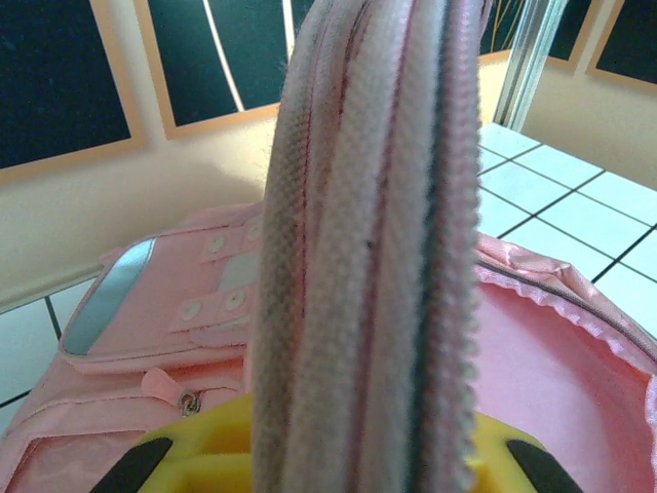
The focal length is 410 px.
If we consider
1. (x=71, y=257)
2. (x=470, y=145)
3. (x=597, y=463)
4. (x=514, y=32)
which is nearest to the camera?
(x=470, y=145)

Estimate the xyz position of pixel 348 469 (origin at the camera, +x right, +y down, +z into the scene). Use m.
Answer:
(0.003, 0.026, 0.047)

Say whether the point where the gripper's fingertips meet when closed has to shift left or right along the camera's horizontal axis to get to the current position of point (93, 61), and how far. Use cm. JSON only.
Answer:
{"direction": "left", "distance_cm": 19.3}

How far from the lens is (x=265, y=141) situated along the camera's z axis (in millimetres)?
469

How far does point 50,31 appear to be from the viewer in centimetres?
30.4

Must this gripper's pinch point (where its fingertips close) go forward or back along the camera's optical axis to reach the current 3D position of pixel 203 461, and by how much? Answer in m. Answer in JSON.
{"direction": "back", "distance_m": 0.035}

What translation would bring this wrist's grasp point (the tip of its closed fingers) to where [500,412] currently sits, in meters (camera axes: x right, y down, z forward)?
(0.101, 0.062, 0.143)

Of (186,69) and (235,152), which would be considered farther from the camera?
(235,152)

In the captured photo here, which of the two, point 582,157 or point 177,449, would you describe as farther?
point 582,157

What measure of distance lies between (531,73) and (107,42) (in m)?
0.637

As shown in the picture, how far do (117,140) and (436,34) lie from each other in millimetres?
383

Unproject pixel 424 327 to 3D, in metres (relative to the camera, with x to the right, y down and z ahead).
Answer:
(0.012, 0.010, 0.050)

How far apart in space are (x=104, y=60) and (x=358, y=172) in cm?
36.7

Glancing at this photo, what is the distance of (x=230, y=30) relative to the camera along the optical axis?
382 millimetres

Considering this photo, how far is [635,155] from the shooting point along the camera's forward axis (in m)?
0.603

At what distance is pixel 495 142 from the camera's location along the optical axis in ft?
2.123

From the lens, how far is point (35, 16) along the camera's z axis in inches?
11.61

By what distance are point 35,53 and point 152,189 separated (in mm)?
147

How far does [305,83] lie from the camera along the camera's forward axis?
0.071 meters

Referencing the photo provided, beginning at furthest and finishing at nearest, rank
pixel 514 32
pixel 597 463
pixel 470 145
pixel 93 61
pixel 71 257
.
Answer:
pixel 514 32 → pixel 71 257 → pixel 93 61 → pixel 597 463 → pixel 470 145

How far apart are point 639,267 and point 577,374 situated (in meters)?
0.265

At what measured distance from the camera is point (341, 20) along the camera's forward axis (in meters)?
0.071

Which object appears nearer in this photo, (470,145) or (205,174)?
(470,145)

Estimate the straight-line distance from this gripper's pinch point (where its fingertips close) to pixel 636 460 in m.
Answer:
0.222

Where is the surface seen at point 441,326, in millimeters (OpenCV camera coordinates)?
(14, 9, 50)

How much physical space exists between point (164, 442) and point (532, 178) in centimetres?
60.6

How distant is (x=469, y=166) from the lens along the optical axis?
0.056 metres
